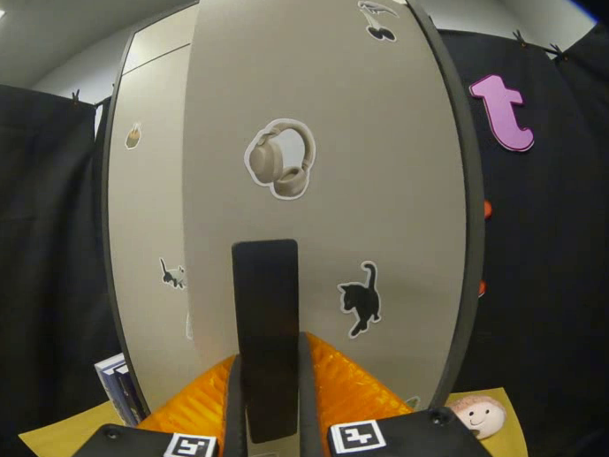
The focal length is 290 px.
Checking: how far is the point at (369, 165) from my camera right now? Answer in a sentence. Relative to the camera, the point at (369, 165) sits at a depth of 5.5 inches.
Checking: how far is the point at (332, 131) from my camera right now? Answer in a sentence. Relative to the camera, the point at (332, 131) sits at a depth of 5.3 inches.
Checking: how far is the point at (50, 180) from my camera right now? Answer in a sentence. Relative to the camera, the point at (50, 180) sits at a depth of 28.2 inches.
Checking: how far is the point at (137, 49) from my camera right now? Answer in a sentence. Relative to the camera, the point at (137, 49) sits at a depth of 7.5 inches.
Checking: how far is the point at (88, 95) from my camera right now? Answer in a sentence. Relative to the camera, the point at (88, 95) sits at a depth of 35.4 inches.
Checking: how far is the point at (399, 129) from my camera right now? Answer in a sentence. Relative to the camera, the point at (399, 129) sits at a depth of 5.5 inches.
